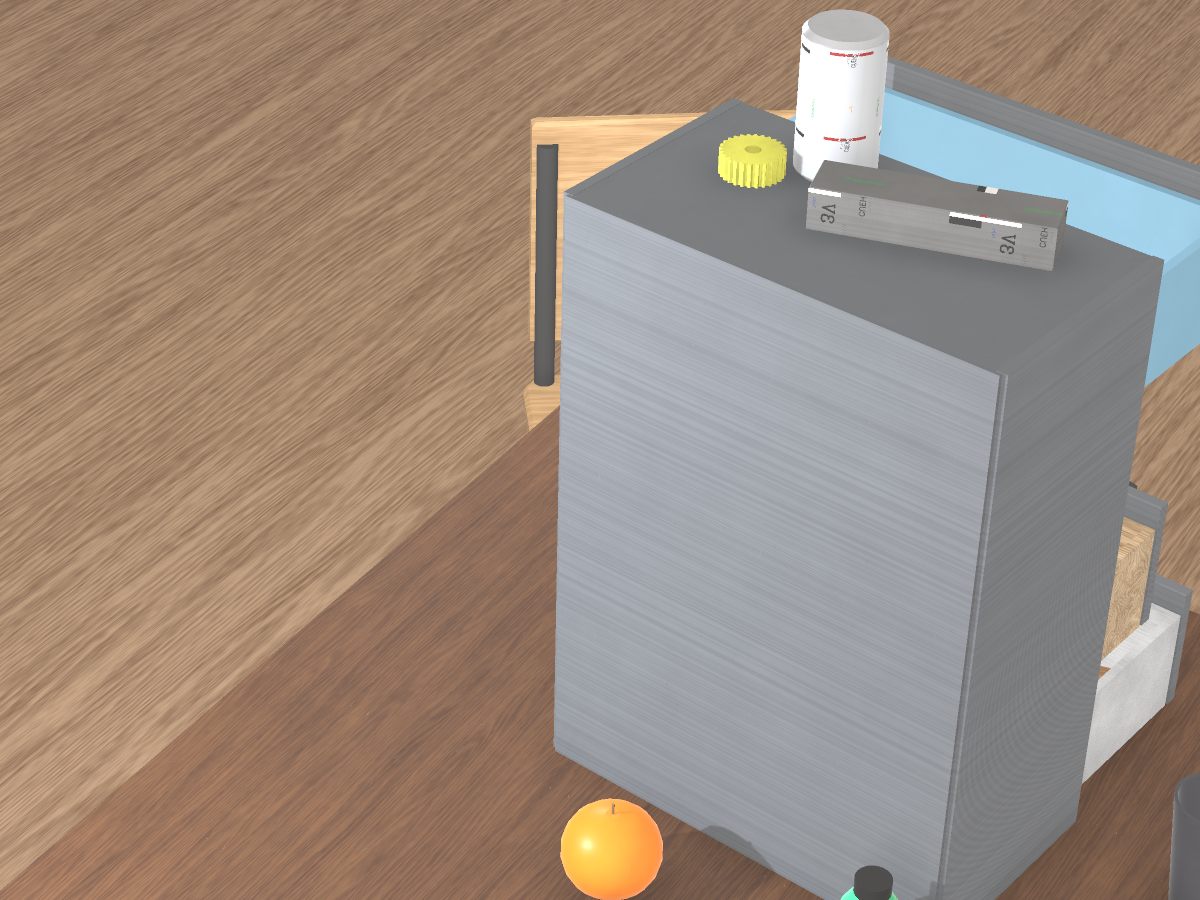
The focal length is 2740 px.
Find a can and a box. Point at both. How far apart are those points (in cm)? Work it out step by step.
Can: at (840, 90), depth ≈ 206.2 cm
Box: at (937, 215), depth ≈ 201.4 cm
Offset in the image plane ≈ 11.9 cm
Depth offset = 206.2 - 201.4 = 4.8 cm
Distance = sqrt(offset in the image plane^2 + depth offset^2) = sqrt(11.9^2 + 4.8^2) = 12.8 cm
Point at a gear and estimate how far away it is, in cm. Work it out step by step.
Pixel: (752, 161)
Edge pixels: (719, 161), (785, 161)
Apparent span = 785 - 719 = 66 px
True span ≈ 5.1 cm
Distance = focal length * true span / apparent span = 2740 * 5.1 / 66 = 211.7 cm
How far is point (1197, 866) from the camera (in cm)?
219.6
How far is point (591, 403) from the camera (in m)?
2.171
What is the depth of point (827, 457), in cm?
202.8
